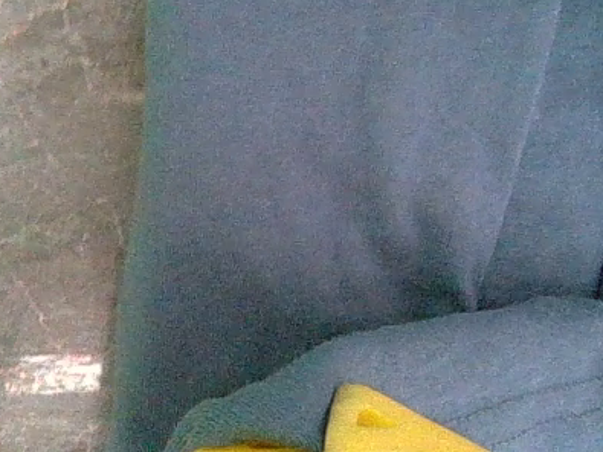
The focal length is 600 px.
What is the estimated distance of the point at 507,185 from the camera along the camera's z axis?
0.146 meters

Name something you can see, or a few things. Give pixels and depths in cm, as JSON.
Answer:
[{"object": "fabric", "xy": [351, 109], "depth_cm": 12.8}]

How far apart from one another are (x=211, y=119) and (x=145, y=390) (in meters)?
0.063

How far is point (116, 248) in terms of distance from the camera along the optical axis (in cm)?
12.7

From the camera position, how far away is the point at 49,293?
127mm

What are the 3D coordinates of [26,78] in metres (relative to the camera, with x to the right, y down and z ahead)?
(-0.050, -0.027, 0.109)

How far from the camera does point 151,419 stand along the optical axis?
139 mm

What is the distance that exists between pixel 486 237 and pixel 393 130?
38 mm

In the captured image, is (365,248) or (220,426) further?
(365,248)

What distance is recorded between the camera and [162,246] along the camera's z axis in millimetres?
126

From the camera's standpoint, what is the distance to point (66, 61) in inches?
4.35

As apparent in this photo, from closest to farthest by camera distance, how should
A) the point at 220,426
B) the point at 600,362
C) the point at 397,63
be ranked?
the point at 220,426, the point at 397,63, the point at 600,362

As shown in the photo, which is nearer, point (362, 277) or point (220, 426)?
point (220, 426)

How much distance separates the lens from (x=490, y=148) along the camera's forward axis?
0.465 ft

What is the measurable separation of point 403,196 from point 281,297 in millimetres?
36

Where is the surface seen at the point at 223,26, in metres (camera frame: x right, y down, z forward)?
(-0.015, -0.039, 0.115)

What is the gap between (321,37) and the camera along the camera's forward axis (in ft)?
0.398

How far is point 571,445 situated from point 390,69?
4.14 inches
